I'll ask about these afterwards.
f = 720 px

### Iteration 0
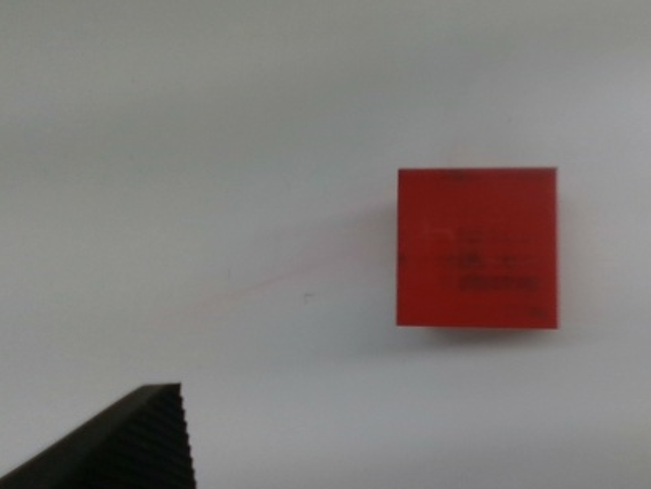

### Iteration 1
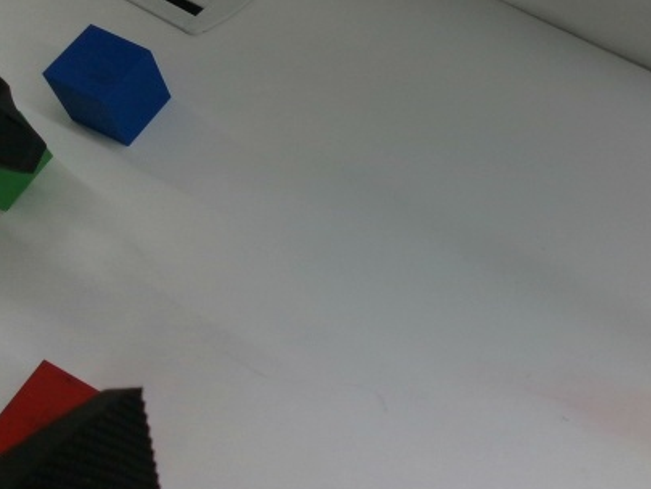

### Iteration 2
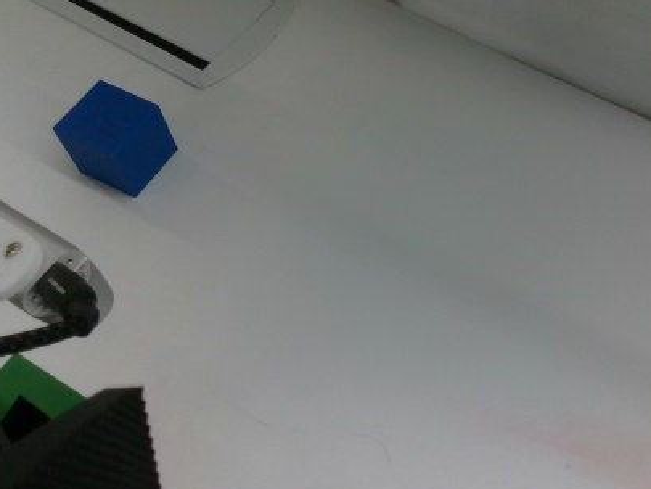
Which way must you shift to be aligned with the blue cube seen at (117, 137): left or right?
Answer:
left
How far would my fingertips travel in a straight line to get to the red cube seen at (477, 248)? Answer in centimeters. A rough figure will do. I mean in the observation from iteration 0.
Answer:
12 centimetres
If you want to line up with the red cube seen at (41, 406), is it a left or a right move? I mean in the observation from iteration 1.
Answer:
left
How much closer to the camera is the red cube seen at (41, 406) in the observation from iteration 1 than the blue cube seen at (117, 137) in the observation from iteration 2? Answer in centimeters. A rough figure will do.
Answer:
9 centimetres
